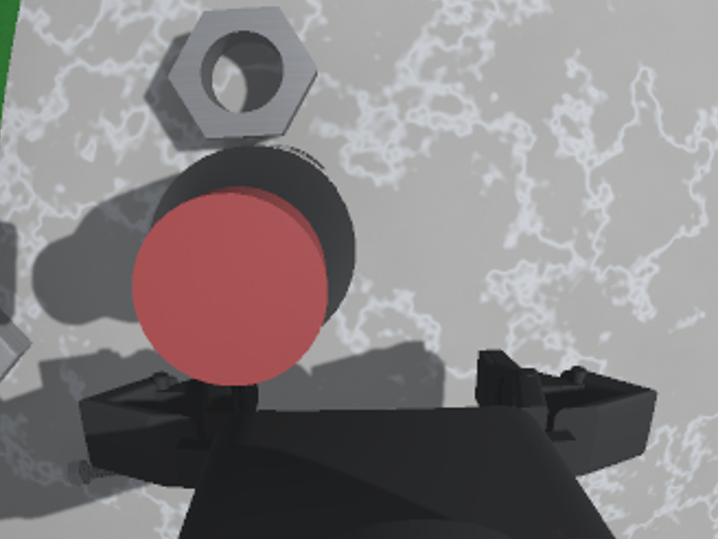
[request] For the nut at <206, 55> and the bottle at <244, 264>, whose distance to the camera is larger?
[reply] The nut.
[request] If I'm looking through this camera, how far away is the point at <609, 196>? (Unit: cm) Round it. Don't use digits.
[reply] Twenty centimetres.
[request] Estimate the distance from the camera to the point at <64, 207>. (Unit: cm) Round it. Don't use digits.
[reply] Eighteen centimetres.
